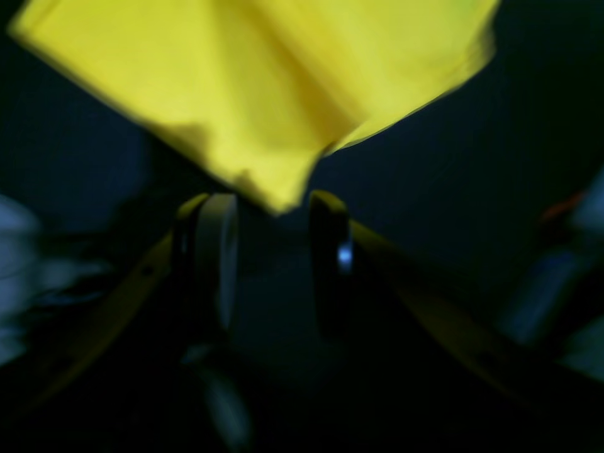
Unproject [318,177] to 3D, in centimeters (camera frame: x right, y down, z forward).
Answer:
(1.2, -3.9, 27.8)

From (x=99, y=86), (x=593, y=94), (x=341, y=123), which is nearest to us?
(x=99, y=86)

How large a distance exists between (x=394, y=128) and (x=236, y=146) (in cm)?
14.6

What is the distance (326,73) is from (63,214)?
189 millimetres

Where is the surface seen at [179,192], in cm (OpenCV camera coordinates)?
(-8.6, -2.3, 23.4)

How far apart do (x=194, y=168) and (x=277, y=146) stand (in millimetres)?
61

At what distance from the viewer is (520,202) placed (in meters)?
0.410

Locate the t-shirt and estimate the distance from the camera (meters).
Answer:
(255,81), 0.226 meters

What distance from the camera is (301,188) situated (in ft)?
0.897

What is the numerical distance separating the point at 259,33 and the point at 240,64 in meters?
0.021

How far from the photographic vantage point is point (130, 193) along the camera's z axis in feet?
0.708

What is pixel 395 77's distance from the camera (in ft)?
0.889

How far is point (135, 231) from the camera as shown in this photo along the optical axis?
0.733 ft

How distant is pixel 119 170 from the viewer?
0.207m

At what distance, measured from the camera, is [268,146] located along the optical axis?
24.6 centimetres

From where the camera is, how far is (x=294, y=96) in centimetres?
24.0

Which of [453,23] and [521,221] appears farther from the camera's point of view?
[521,221]

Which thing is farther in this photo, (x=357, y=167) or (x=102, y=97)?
(x=357, y=167)
